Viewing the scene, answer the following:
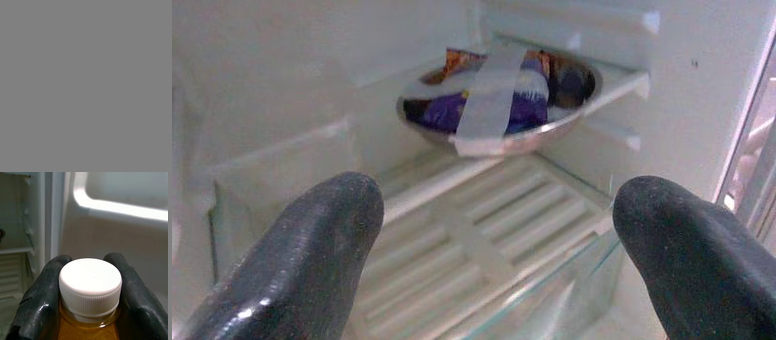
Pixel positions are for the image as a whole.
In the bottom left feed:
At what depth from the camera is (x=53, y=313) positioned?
5.5cm

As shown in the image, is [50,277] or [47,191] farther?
[47,191]

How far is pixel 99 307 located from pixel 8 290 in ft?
1.533

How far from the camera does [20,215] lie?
0.546 m

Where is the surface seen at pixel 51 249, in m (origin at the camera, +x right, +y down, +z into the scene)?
(-0.061, -0.012, 0.249)

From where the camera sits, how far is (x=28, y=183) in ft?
0.983

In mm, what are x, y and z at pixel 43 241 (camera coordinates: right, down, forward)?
(-84, -29, 279)

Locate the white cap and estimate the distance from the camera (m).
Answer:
(89,284), 0.060 m

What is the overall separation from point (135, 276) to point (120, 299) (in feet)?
0.045

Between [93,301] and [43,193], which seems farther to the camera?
[43,193]

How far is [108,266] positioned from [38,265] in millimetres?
295

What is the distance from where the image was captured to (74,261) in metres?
0.076

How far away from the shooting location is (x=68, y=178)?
112 mm

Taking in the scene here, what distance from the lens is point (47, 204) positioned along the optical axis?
0.719 ft

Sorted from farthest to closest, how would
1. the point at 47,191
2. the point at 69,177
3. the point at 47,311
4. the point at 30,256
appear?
the point at 30,256, the point at 47,191, the point at 69,177, the point at 47,311

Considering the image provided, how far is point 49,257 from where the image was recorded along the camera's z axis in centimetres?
26.3

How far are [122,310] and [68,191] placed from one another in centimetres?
10.0

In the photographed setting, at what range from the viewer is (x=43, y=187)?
219 millimetres
